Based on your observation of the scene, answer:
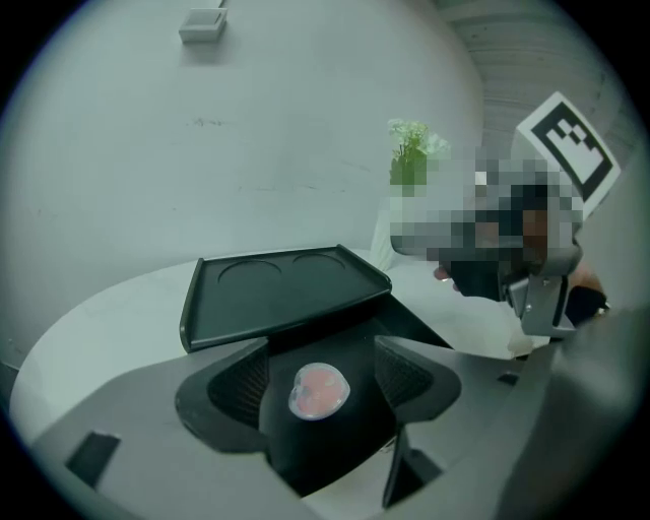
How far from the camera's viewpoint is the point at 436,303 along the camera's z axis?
30.7 cm

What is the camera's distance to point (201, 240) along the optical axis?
12.53 inches

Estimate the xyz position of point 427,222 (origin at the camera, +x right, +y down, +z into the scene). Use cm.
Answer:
(8.3, -3.2, 10.9)

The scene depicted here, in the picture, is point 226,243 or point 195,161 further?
point 226,243

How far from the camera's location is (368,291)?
7.88 inches

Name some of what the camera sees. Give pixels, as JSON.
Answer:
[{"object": "makeup", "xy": [320, 391]}]

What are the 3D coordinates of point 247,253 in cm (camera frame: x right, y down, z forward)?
(-21.1, -2.4, 39.3)

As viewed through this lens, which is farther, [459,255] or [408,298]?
[408,298]

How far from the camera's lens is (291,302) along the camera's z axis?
0.546ft

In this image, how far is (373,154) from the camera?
0.434 m

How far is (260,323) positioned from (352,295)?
0.373ft

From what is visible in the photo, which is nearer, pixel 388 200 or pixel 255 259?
pixel 255 259

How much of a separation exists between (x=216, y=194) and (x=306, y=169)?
0.231 m

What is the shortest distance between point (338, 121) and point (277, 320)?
0.495 m

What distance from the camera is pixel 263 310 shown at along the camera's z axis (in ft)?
0.487

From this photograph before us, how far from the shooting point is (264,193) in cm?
34.9

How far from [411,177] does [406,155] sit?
47 mm

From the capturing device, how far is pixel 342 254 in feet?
0.923
